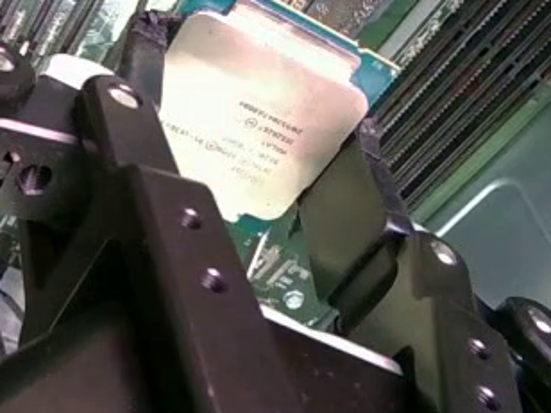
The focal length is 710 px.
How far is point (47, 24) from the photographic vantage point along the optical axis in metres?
0.196

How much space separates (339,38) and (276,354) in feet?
0.296

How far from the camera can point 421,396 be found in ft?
0.303

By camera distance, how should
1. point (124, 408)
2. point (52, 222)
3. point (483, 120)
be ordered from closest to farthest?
point (124, 408), point (52, 222), point (483, 120)

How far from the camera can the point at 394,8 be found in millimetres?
204

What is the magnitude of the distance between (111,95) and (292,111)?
0.163 feet

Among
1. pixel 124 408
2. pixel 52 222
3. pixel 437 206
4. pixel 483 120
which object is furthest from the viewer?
pixel 437 206

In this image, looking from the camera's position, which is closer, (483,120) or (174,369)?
(174,369)

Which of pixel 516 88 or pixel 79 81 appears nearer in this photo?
pixel 79 81

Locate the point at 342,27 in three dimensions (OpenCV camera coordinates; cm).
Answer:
(1.9, -5.2, 20.6)

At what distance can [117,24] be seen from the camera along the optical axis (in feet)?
0.651

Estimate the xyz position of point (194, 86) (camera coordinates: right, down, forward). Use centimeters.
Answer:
(-1.7, -2.5, 14.3)

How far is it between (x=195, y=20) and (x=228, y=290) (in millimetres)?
72

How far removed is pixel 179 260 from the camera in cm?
7.8

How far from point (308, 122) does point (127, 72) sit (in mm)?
43

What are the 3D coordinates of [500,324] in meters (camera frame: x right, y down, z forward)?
(0.036, 0.019, 0.123)

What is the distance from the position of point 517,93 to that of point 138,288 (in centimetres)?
17.6

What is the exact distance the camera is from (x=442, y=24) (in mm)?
209

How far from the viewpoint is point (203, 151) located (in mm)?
150

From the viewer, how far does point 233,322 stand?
0.246 feet

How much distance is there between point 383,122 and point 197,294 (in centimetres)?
16.2

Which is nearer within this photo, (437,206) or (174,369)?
(174,369)

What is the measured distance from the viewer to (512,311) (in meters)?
0.122
